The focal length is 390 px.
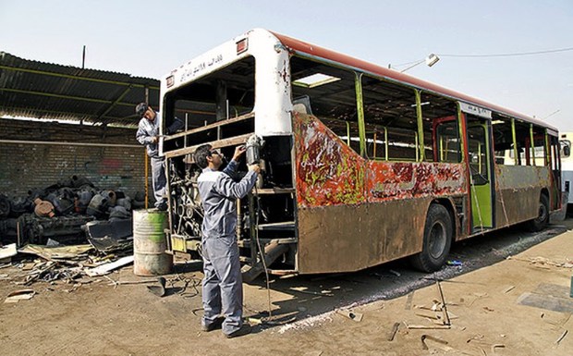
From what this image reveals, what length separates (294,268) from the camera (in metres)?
4.09

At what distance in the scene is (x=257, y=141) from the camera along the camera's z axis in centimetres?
388

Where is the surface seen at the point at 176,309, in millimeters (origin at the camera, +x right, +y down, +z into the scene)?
(-1249, 1496, 4469)

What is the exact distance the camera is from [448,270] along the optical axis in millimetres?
6320

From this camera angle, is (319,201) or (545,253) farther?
(545,253)

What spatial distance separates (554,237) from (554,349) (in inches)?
294

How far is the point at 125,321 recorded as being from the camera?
4.13 m

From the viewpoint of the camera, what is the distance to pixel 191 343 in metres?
3.54

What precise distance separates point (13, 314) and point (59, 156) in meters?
8.32

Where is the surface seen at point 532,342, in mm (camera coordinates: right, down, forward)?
(2278, 1522, 3625)

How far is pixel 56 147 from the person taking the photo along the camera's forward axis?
37.7 feet

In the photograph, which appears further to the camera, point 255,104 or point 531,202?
point 531,202

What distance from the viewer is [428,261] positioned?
5980 millimetres

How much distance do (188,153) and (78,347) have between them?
2.40 metres

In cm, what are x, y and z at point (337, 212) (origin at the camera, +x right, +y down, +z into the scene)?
(58, 39, 442)

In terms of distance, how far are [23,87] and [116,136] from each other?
4168mm

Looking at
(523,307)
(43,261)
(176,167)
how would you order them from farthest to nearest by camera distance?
(43,261), (176,167), (523,307)

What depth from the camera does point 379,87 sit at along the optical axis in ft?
18.4

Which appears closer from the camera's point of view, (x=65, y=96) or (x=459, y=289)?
(x=459, y=289)

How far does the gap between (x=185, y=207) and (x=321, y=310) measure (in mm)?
2193

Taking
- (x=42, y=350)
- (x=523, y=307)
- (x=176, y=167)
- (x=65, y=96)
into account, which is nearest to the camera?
(x=42, y=350)

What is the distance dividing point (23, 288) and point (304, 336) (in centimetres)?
405

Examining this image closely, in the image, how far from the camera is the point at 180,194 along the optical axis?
536cm
